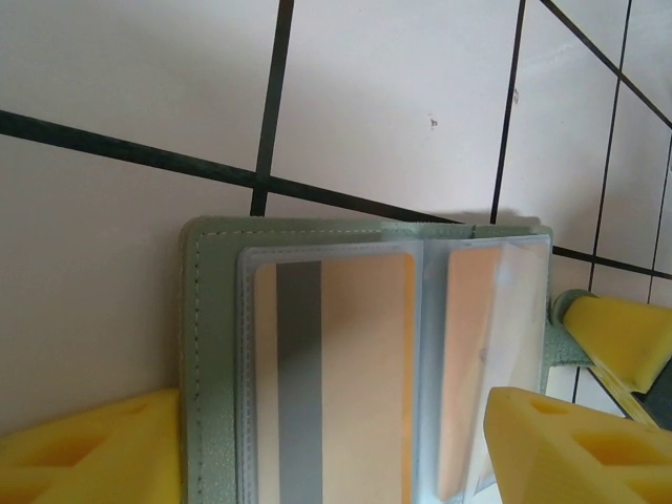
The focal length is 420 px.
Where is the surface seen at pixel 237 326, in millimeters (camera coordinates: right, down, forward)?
(-20, 15, 87)

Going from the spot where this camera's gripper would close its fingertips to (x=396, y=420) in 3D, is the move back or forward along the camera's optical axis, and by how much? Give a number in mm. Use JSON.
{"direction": "forward", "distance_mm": 25}

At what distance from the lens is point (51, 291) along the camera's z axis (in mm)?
77

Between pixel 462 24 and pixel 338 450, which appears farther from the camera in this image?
pixel 462 24

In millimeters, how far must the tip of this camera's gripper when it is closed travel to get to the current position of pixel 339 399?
11

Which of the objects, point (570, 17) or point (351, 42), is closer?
point (351, 42)

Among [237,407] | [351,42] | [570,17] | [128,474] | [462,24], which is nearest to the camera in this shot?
[128,474]

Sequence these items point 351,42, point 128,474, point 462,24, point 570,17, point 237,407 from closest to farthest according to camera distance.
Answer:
point 128,474
point 237,407
point 351,42
point 462,24
point 570,17

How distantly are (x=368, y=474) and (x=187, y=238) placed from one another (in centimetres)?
8.0

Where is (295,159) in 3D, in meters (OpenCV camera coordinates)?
(-0.010, -0.024, 0.105)

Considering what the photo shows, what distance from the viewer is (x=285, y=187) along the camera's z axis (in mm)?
104

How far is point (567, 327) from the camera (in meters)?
0.187

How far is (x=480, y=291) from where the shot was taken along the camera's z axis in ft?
0.459

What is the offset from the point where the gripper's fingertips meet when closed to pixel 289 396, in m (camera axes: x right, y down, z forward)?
(-0.012, -0.002, 0.001)

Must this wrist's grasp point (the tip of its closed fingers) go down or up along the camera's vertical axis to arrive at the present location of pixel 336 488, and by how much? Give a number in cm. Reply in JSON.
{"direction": "down", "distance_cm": 2.6}

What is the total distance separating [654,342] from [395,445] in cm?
10.2

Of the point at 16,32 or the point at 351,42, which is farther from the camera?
the point at 351,42

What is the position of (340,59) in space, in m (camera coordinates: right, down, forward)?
(0.002, -0.052, 0.111)

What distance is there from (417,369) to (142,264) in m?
0.082

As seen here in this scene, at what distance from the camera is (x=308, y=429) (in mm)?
99

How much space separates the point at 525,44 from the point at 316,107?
0.355 feet

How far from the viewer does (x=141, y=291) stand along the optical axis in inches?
3.38

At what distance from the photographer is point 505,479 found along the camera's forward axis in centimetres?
8.4

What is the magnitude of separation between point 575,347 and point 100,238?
0.665 ft

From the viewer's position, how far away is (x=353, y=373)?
0.350 ft

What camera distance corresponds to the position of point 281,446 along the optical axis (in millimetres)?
95

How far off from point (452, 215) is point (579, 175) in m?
0.100
